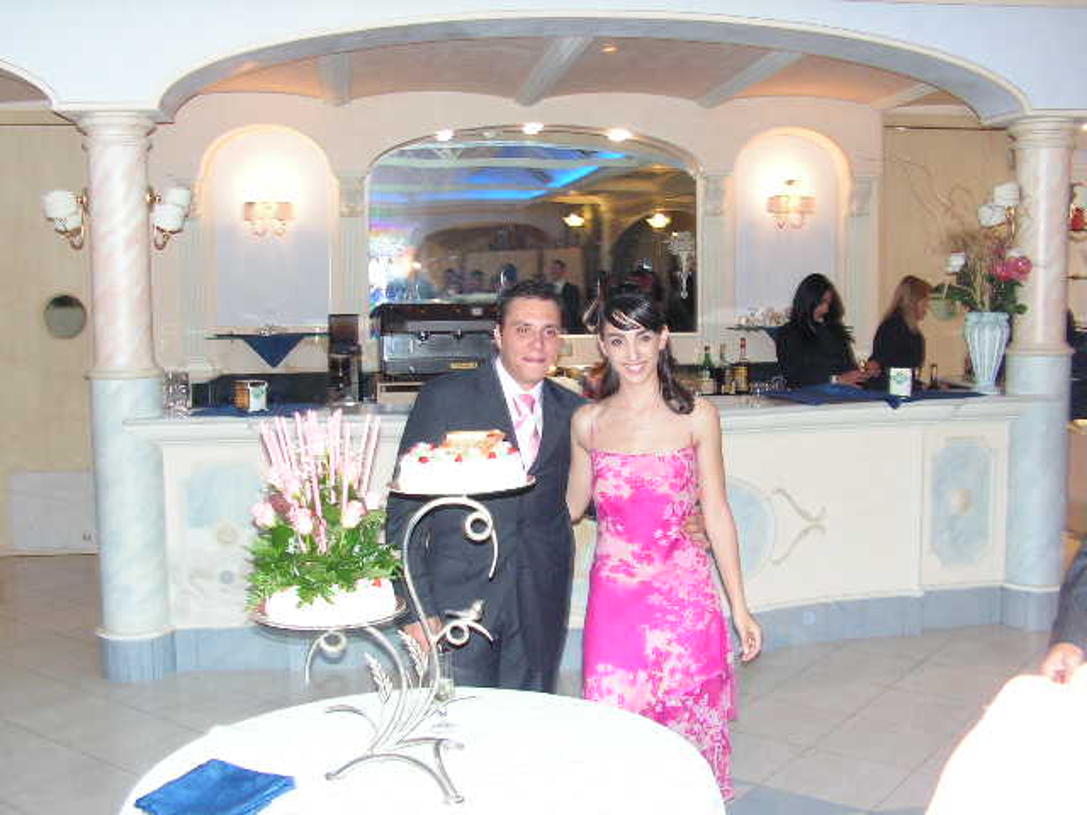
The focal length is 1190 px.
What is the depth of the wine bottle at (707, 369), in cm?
671.4
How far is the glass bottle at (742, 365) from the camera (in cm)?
596.3
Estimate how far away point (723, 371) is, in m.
6.675
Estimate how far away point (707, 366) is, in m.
6.676
